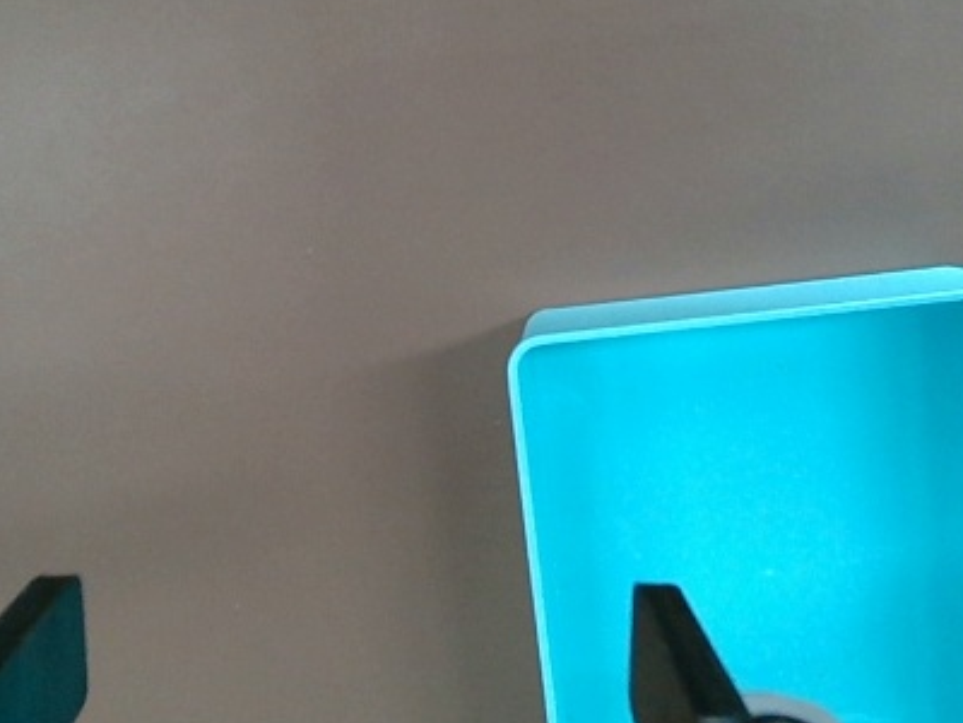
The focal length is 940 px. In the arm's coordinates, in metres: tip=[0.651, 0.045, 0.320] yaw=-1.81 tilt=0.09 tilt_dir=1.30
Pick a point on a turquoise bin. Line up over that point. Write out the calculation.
Turquoise bin: at (867, 466)
Going straight down, the gripper lands at: (456, 309)
Gap right in the picture ≈ 0.207 m
Gap up in the picture ≈ -0.078 m
Picture right, in the arm's axes = (cos(yaw), sin(yaw)) = (cos(-1.81), sin(-1.81)) = (-0.237, -0.972)
Picture up, in the arm's axes = (-sin(yaw), cos(yaw)) = (0.972, -0.237)
Move = gap right × picture right + gap up × picture up = 0.207 × (-0.237, -0.972) + (-0.078) × (0.972, -0.237) = (-0.125, -0.183) m
New position = tip + move = (0.651, 0.045) + (-0.125, -0.183) = (0.526, -0.138) m
Distance to move = √((-0.125)² + (-0.183)²) = 0.222 m
Lined up before the move (within 0.02 m)? 0.222 ≥ 0.02, so no
